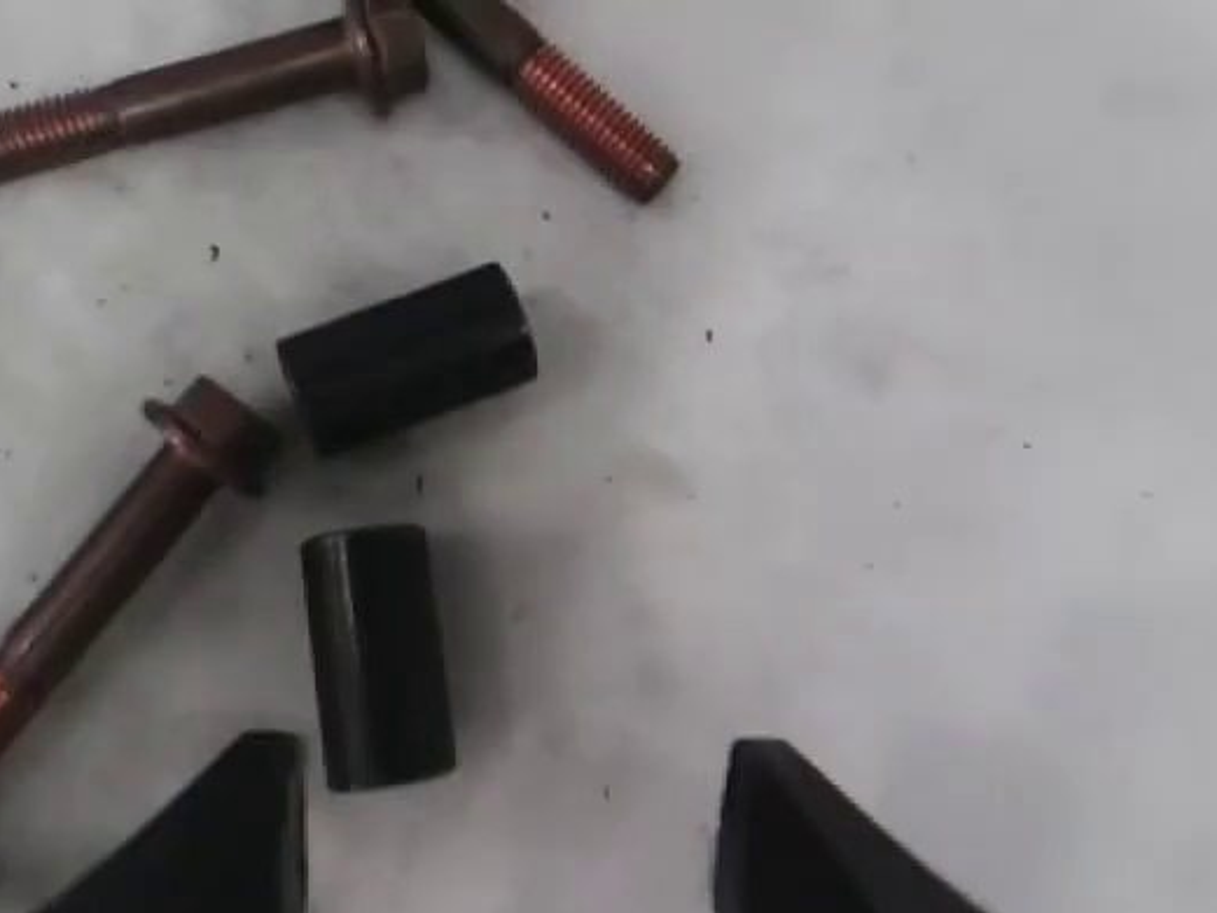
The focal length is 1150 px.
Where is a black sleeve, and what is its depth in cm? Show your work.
Location: (377, 657)
Edge pixels: (363, 529), (392, 784)
Apparent size = √((392 - 363)² + (784 - 529)²) = 257 px
Actual size ≈ 3.4 cm
Depth = focal length × actual size / apparent size = 1150 × 3.4 / 257 = 15.2 cm
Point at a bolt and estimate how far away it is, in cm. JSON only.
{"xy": [68, 617], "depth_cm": 15.9}
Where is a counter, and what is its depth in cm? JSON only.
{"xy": [921, 468], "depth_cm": 17.6}
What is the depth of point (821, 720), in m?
0.170
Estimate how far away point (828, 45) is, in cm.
18.4
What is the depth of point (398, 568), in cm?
15.8
